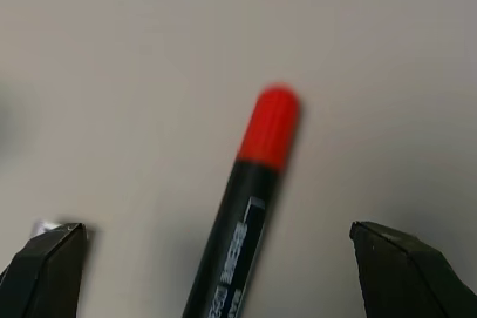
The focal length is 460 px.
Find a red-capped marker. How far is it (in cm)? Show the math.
Position in the image: (211, 313)
Edges: (206, 244), (254, 260)
Apparent size = √((254 - 206)² + (260 - 244)²) = 51 px
Actual size ≈ 1.8 cm
Distance from the camera = focal length × actual size / apparent size = 460 × 1.8 / 51 = 16.2 cm
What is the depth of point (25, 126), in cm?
19.6
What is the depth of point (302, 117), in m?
0.180
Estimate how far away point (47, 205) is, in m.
0.188
